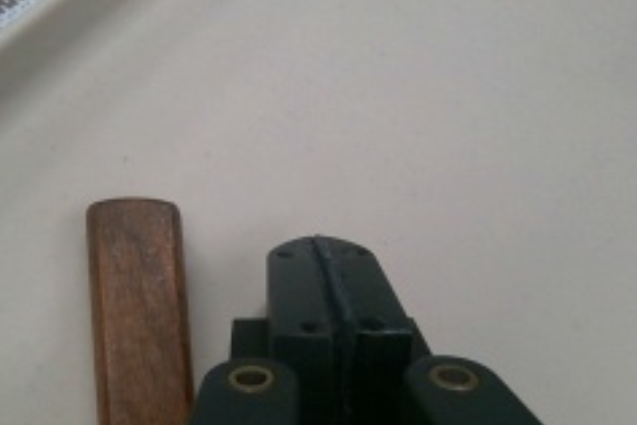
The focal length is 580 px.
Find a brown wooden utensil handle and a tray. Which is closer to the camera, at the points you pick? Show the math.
Brown wooden utensil handle: pixel (138, 321), depth ≈ 9.7 cm
Tray: pixel (517, 119), depth ≈ 14.3 cm
Depths: 9.7 < 14.3
Closer: brown wooden utensil handle
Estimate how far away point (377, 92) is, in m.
0.135
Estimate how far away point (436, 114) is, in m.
0.137
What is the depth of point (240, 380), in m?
0.072
